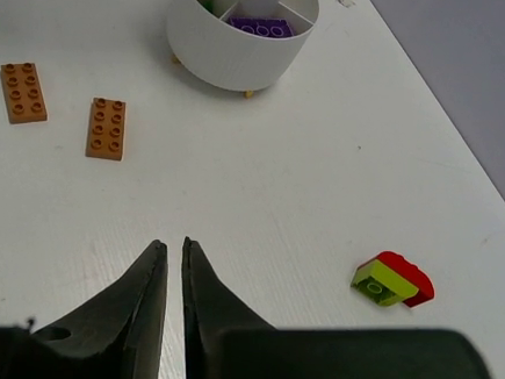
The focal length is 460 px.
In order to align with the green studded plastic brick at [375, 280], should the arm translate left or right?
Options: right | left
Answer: right
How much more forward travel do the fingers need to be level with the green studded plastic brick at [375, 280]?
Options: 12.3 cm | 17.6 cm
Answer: 12.3 cm
